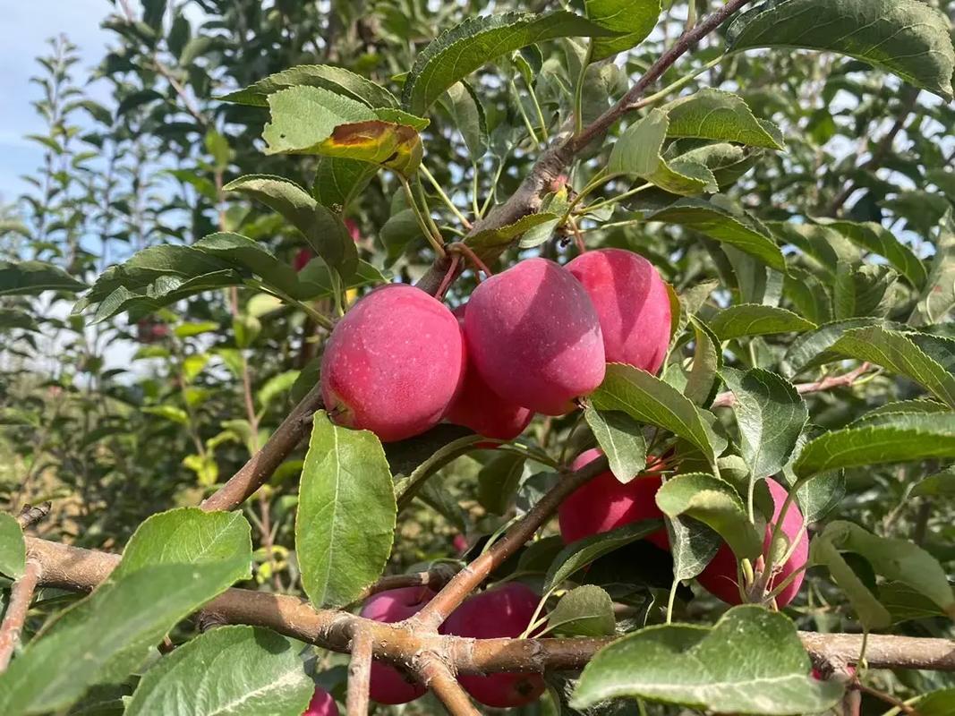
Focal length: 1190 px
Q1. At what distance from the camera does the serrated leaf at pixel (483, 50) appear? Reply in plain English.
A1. The z-distance from the camera to the serrated leaf at pixel (483, 50) is 16.4 in.

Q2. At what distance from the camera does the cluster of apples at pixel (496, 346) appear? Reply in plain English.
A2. The z-distance from the camera to the cluster of apples at pixel (496, 346) is 16.6 in.

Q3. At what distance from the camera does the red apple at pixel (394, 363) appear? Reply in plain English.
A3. The z-distance from the camera to the red apple at pixel (394, 363) is 16.2 in.

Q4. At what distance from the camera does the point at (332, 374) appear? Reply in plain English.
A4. The z-distance from the camera to the point at (332, 374) is 16.5 in.

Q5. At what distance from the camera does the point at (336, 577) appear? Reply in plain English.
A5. The z-distance from the camera to the point at (336, 577) is 14.9 in.

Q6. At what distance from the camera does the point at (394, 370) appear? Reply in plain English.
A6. The z-distance from the camera to the point at (394, 370) is 16.2 in.

